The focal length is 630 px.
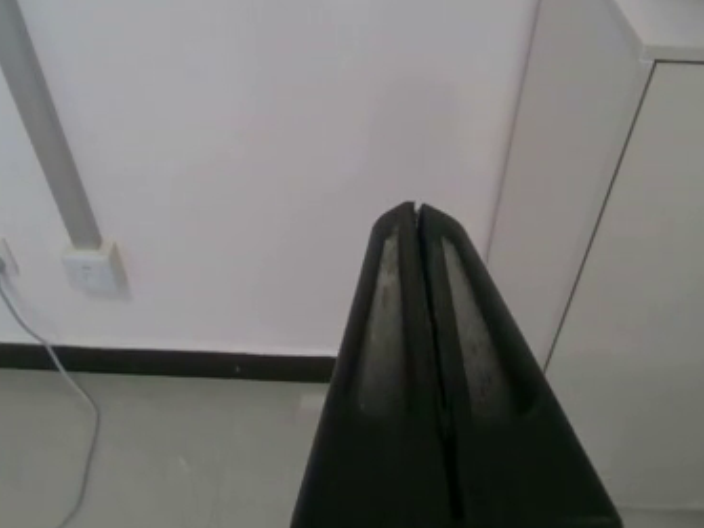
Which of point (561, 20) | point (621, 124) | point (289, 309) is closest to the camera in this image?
point (621, 124)

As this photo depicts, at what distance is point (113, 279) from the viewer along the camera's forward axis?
0.99 meters

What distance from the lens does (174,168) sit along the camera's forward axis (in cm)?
86.4

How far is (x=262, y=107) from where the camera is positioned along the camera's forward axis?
792 millimetres

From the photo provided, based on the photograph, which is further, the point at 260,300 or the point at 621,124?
the point at 260,300

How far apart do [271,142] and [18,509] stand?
0.74 meters

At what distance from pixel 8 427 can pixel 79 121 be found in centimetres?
62.8

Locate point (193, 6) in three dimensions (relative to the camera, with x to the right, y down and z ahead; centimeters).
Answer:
(-18.2, -29.4, 70.5)

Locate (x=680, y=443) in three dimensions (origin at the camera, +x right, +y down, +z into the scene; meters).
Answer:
(0.404, 0.222, 0.759)

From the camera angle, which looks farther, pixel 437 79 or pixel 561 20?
pixel 437 79

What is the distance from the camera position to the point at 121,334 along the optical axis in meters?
1.13

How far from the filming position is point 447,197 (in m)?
0.87

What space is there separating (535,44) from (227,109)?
0.38 meters

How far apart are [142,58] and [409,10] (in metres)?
0.33

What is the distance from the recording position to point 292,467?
1.08 metres

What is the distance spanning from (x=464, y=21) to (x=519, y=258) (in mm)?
280

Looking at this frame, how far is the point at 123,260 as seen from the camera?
996mm

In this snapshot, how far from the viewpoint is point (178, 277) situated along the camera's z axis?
1.02 meters

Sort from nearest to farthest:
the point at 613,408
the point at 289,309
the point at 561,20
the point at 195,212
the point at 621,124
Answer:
1. the point at 621,124
2. the point at 561,20
3. the point at 613,408
4. the point at 195,212
5. the point at 289,309

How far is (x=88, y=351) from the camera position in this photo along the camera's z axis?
3.800ft

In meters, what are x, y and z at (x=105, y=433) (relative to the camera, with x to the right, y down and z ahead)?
(-0.441, 0.303, 1.120)

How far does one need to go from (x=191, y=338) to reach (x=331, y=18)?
64.8 cm

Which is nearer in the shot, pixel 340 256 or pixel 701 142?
pixel 701 142
